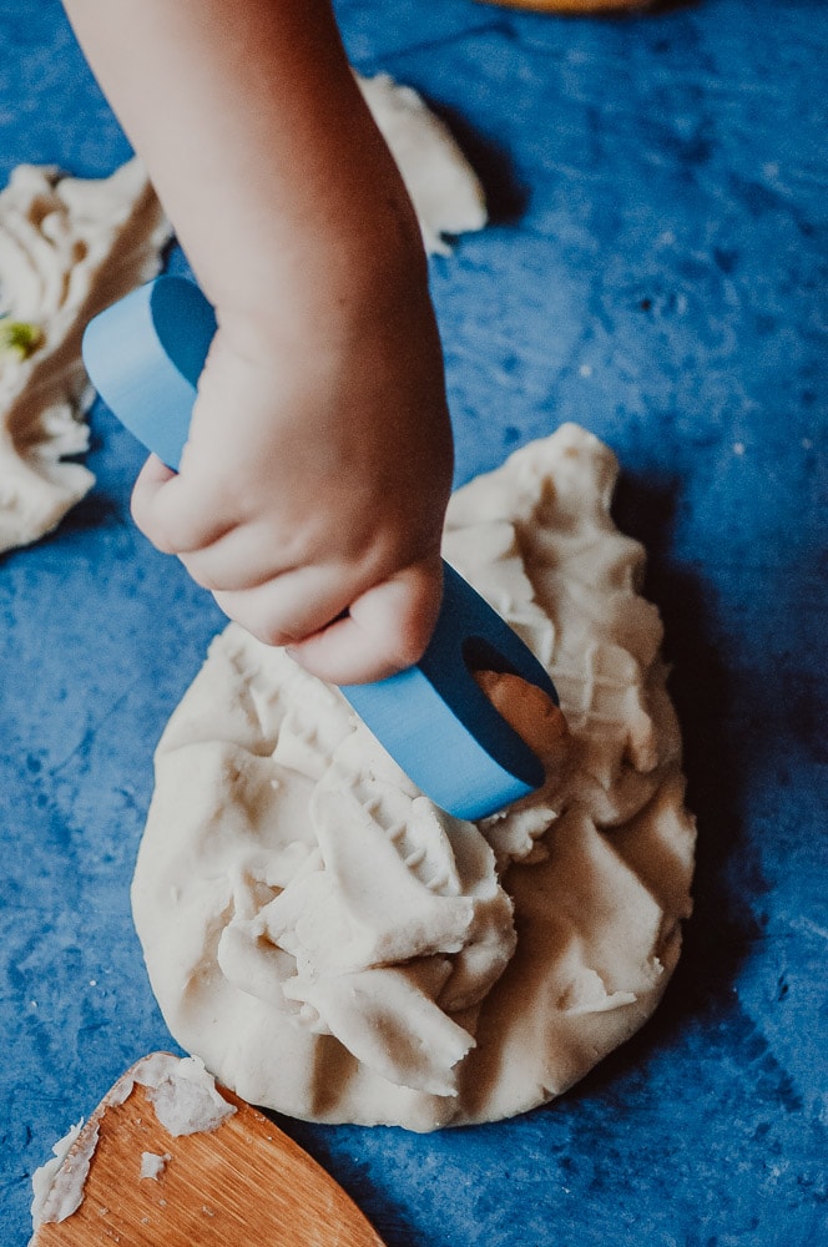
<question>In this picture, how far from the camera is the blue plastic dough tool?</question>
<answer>0.414 meters, roughly.</answer>
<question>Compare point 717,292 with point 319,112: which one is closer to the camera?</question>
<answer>The closer one is point 319,112.</answer>
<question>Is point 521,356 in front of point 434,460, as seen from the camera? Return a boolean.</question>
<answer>False</answer>
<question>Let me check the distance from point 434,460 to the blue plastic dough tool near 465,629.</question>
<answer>The distance is about 0.074 meters.</answer>
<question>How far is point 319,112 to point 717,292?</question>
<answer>About 0.282 meters apart.</answer>
